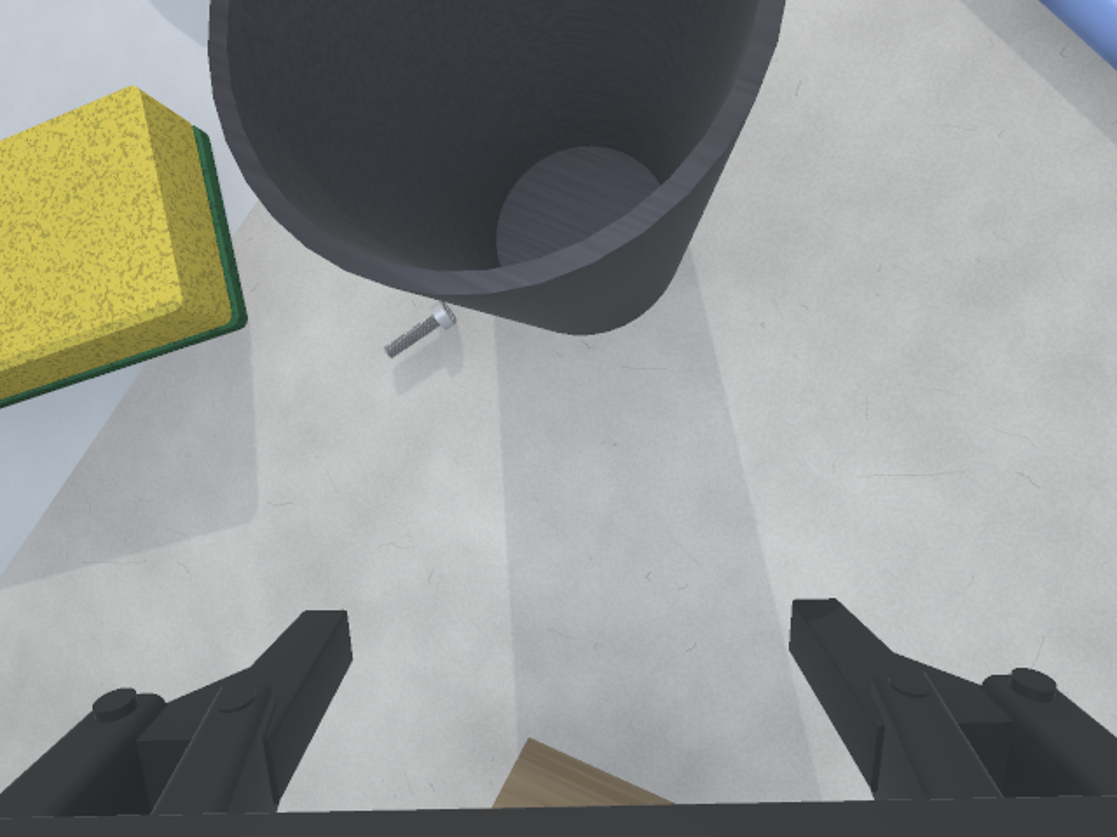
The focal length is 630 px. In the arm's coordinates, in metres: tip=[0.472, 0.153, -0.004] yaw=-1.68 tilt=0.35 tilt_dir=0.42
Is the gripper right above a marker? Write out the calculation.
Marker: at (1089, 23)
Where the gripper would land: (611, 561)
Error right in the image ≈ 0.114 m
Error up in the image ≈ 0.123 m
Image right, in the arm's axes = (cos(yaw), sin(yaw)) = (cos(-1.68), sin(-1.68)) = (-0.109, -0.994)
Image up, in the arm's axes = (-sin(yaw), cos(yaw)) = (0.994, -0.109)
Move = error right * image right + error up * image up = 0.114 * (-0.109, -0.994) + 0.123 * (0.994, -0.109) = (0.110, -0.127) m
Goal = tip + move = (0.472, 0.153) + (0.110, -0.127) = (0.582, 0.026) m
Length of the move = sqrt(0.110^2 + (-0.127)^2) = 0.168 m
Lined up (within 0.02 m)? 0.168 >= 0.02, so no
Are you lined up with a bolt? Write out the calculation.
Bolt: at (423, 328)
Where the gripper would land: (611, 561)
Error right in the image ≈ -0.050 m
Error up in the image ≈ 0.065 m
Image right, in the arm's axes = (cos(yaw), sin(yaw)) = (cos(-1.68), sin(-1.68)) = (-0.109, -0.994)
Image up, in the arm's axes = (-sin(yaw), cos(yaw)) = (0.994, -0.109)
Move = error right * image right + error up * image up = -0.050 * (-0.109, -0.994) + 0.065 * (0.994, -0.109) = (0.070, 0.043) m
Goal = tip + move = (0.472, 0.153) + (0.070, 0.043) = (0.542, 0.196) m
Length of the move = sqrt(0.070^2 + 0.043^2) = 0.082 m
Lined up (within 0.02 m)? 0.082 >= 0.02, so no
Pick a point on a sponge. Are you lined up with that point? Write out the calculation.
Sponge: at (109, 244)
Where the gripper would land: (611, 561)
Error right in the image ≈ -0.128 m
Error up in the image ≈ 0.088 m
Image right, in the arm's axes = (cos(yaw), sin(yaw)) = (cos(-1.68), sin(-1.68)) = (-0.109, -0.994)
Image up, in the arm's axes = (-sin(yaw), cos(yaw)) = (0.994, -0.109)
Move = error right * image right + error up * image up = -0.128 * (-0.109, -0.994) + 0.088 * (0.994, -0.109) = (0.101, 0.118) m
Goal = tip + move = (0.472, 0.153) + (0.101, 0.118) = (0.573, 0.271) m
Length of the move = sqrt(0.101^2 + 0.118^2) = 0.155 m
Lined up (within 0.02 m)? 0.155 >= 0.02, so no
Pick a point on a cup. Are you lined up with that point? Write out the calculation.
Cup: at (493, 140)
Where the gripper would land: (611, 561)
Error right in the image ≈ -0.024 m
Error up in the image ≈ 0.106 m
Image right, in the arm's axes = (cos(yaw), sin(yaw)) = (cos(-1.68), sin(-1.68)) = (-0.109, -0.994)
Image up, in the arm's axes = (-sin(yaw), cos(yaw)) = (0.994, -0.109)
Move = error right * image right + error up * image up = -0.024 * (-0.109, -0.994) + 0.106 * (0.994, -0.109) = (0.108, 0.012) m
Goal = tip + move = (0.472, 0.153) + (0.108, 0.012) = (0.580, 0.165) m
Length of the move = sqrt(0.108^2 + 0.012^2) = 0.109 m
Lined up (within 0.02 m)? 0.109 >= 0.02, so no
